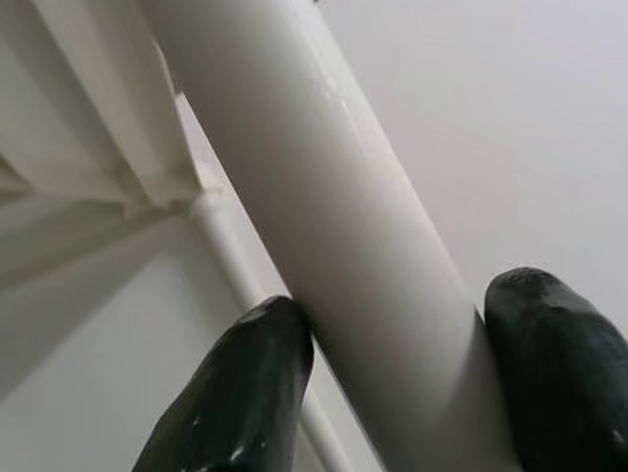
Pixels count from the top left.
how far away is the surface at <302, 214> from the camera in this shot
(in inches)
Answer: The surface at <302, 214> sits about 3.4 inches away.
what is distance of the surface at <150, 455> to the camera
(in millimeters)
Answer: Estimated at 64 millimeters.
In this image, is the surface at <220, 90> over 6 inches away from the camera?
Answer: No
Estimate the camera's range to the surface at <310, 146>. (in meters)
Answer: Around 0.086 meters.
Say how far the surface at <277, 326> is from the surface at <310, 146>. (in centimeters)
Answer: roughly 2.9 centimeters
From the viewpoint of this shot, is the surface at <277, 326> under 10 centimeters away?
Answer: Yes
